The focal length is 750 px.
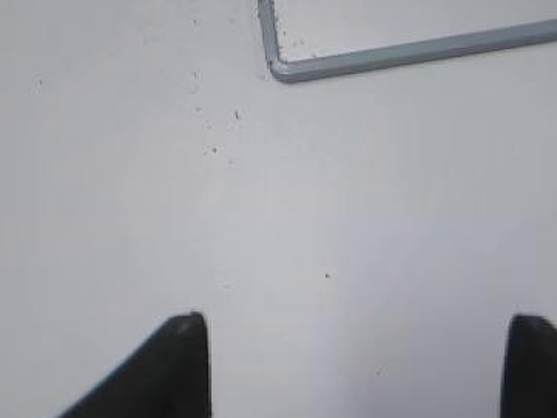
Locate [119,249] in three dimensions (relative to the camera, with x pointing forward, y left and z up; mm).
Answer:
(400, 81, -20)

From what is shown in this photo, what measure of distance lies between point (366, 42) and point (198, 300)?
16.0 centimetres

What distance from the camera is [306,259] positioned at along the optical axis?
38.3cm

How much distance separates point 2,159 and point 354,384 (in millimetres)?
220

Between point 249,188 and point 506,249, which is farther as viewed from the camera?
point 249,188

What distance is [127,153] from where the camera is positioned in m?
0.409

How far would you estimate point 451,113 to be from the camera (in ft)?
1.268

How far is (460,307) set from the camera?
1.202 feet

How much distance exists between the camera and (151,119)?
411mm

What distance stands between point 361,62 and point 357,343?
0.474 ft

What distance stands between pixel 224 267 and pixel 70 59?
14.6 centimetres

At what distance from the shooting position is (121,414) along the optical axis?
9.0cm

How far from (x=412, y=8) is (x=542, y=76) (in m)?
0.077

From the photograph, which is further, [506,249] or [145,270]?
[145,270]

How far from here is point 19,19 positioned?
0.434 meters

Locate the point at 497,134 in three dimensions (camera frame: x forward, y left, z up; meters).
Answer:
(0.380, -0.112, 0.038)

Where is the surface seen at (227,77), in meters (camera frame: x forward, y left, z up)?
(0.409, 0.027, 0.071)

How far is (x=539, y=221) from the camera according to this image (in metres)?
0.368

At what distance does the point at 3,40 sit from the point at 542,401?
0.401 m

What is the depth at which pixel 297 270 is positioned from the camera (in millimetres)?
383
